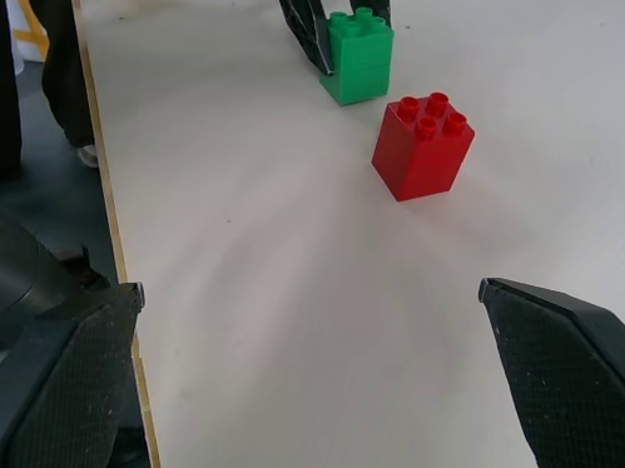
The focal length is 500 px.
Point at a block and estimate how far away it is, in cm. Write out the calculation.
Location: (426, 138)
Opposite edges: (373, 155), (474, 134)
Size in pixels = √((474 - 373)² + (155 - 134)²) = 103 px
Real size ≈ 4.9 cm
Depth = focal length × real size / size in pixels = 500 × 4.9 / 103 = 23.8 cm
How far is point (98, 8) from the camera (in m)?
0.34
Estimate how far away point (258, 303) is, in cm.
20.0
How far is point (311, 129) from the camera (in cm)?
27.1
